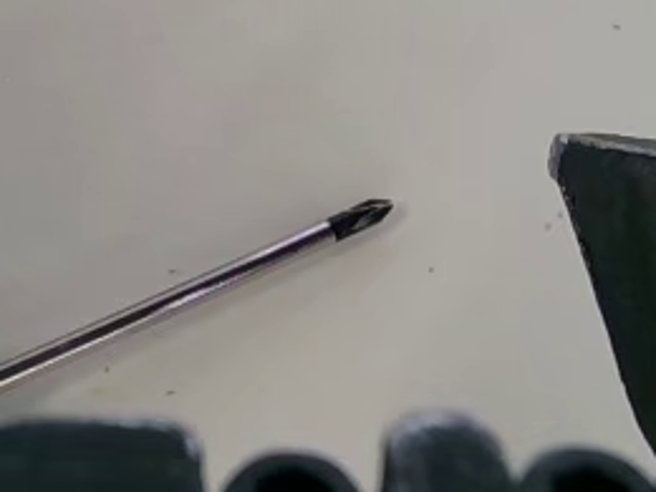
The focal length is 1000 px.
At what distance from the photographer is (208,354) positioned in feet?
0.71

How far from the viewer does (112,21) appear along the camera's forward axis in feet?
0.83

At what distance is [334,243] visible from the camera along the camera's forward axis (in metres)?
0.23

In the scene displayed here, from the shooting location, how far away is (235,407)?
212 mm

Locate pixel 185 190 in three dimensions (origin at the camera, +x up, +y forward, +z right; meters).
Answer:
(0.013, 0.233, -0.033)

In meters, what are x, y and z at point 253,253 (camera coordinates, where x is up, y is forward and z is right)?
(-0.001, 0.225, -0.017)

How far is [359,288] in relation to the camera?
224mm

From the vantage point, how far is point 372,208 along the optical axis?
0.23 meters

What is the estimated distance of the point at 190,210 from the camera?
0.23 metres

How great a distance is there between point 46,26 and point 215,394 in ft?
0.35

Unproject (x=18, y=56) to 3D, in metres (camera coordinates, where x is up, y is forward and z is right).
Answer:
(0.048, 0.247, -0.079)

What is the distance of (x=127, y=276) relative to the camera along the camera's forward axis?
22.4 cm

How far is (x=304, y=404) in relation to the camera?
0.698 feet
